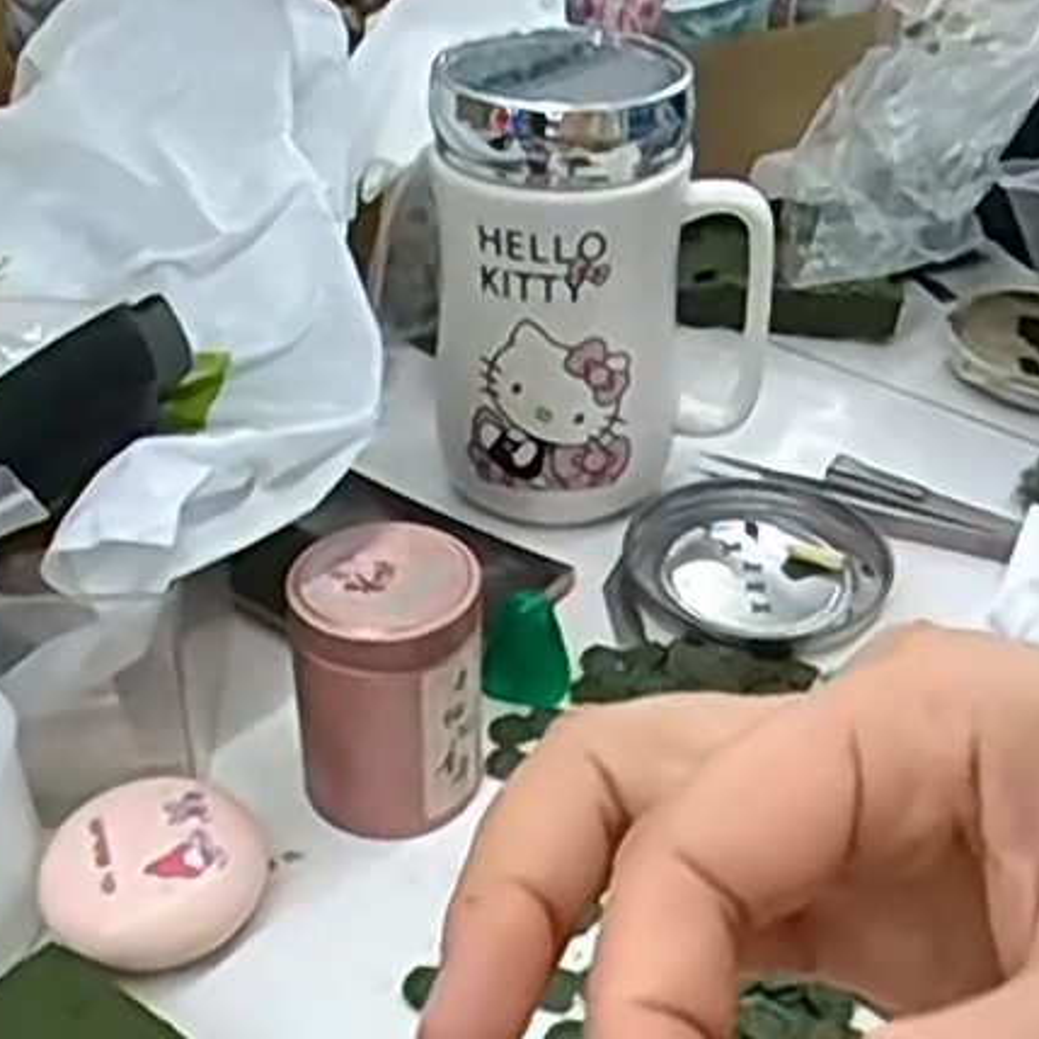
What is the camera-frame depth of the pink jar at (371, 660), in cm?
36.8
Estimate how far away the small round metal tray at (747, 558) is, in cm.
46.3
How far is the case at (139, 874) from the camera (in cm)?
34.3
